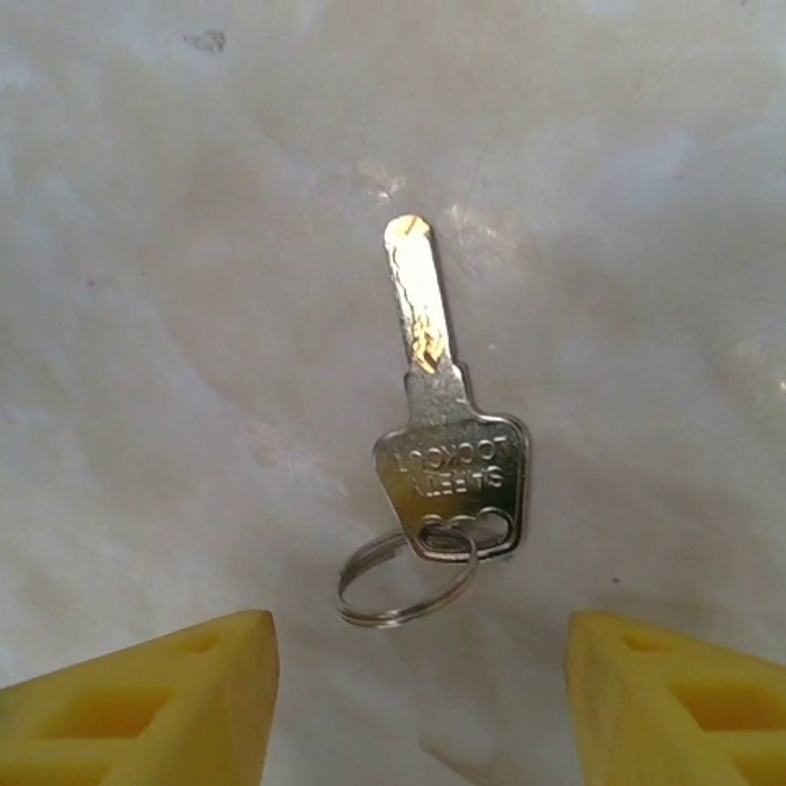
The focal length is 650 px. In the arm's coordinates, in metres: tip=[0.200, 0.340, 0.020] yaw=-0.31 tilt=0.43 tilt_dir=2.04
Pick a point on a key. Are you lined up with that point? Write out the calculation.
Key: at (452, 470)
Going straight down, the gripper lands at: (444, 606)
Offset right in the image ≈ 0.002 m
Offset up in the image ≈ 0.024 m
Image right, in the arm's axes = (cos(yaw), sin(yaw)) = (cos(-0.31), sin(-0.31)) = (0.952, -0.305)
Image up, in the arm's axes = (-sin(yaw), cos(yaw)) = (0.305, 0.952)
Move = offset right × image right + offset up × image up = 0.002 × (0.952, -0.305) + 0.024 × (0.305, 0.952) = (0.009, 0.022) m
Goal = tip + move = (0.200, 0.340) + (0.009, 0.022) = (0.209, 0.362) m
Distance to move = √(0.009² + 0.022²) = 0.024 m
Lined up (within 0.02 m)? 0.024 ≥ 0.02, so no
